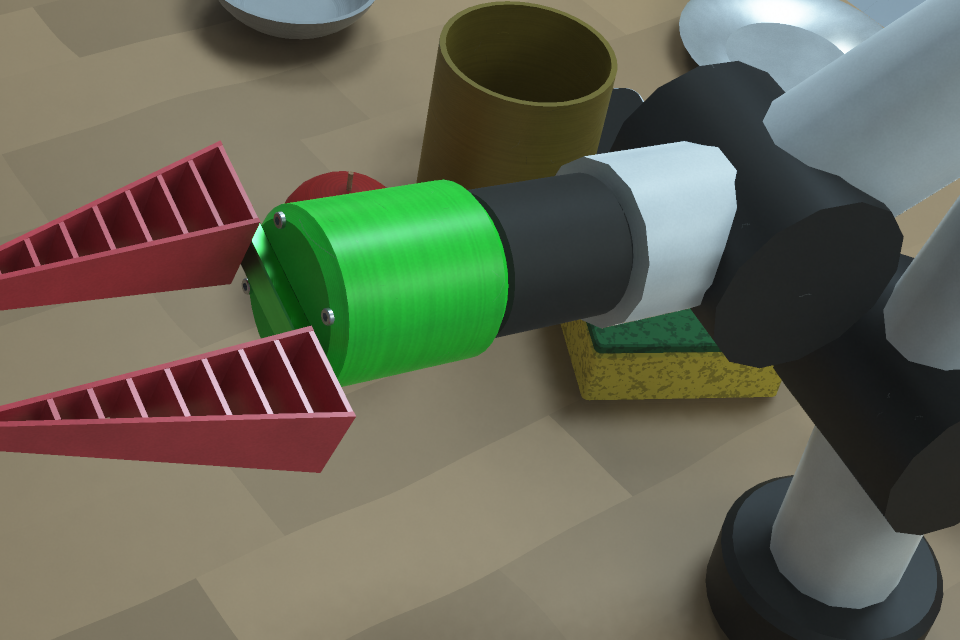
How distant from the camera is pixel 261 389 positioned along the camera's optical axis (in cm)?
45.5

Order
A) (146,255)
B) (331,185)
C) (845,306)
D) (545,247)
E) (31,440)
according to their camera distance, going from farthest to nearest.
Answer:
(331,185) → (845,306) → (545,247) → (146,255) → (31,440)

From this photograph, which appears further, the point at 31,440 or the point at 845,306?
the point at 845,306

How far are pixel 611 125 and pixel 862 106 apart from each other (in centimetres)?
41.6

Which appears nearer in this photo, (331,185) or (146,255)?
(146,255)

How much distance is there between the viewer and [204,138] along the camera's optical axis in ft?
3.00

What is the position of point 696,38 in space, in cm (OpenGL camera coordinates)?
(13.2, 17.1, -103.6)

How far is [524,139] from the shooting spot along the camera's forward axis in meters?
0.81

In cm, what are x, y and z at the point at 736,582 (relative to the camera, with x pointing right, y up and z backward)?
(10.6, -10.8, -70.4)

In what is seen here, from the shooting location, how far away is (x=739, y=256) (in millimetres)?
546

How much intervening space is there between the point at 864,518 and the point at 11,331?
0.39 m

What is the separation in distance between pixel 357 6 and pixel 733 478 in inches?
15.18

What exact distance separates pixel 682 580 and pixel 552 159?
0.21m

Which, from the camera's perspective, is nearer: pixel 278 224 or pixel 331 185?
pixel 278 224

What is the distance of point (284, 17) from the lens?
100.0 cm

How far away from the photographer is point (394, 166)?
0.92 metres

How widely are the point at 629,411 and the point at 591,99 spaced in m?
0.15

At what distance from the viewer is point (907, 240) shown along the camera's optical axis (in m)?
0.94

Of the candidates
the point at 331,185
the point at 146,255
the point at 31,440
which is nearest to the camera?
the point at 31,440

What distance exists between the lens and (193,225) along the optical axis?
493 millimetres

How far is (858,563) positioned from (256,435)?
12.34 inches

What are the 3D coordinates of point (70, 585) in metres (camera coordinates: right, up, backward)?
(-0.166, -0.108, -0.691)

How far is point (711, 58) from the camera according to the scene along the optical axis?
1.02 metres
